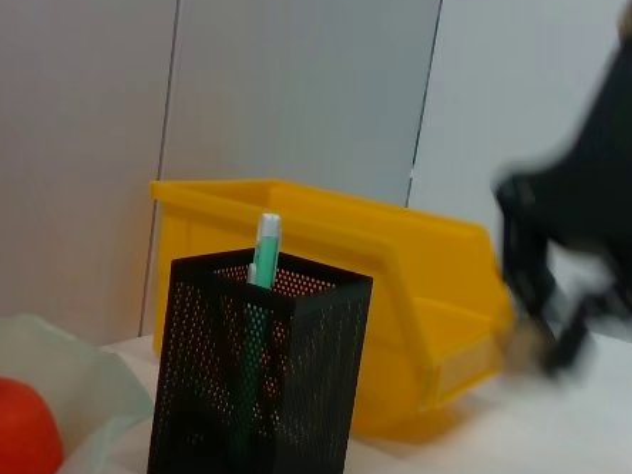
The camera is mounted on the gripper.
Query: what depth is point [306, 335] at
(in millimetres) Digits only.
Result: 386
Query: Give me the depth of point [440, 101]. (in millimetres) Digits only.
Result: 933
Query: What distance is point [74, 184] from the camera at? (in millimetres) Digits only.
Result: 554
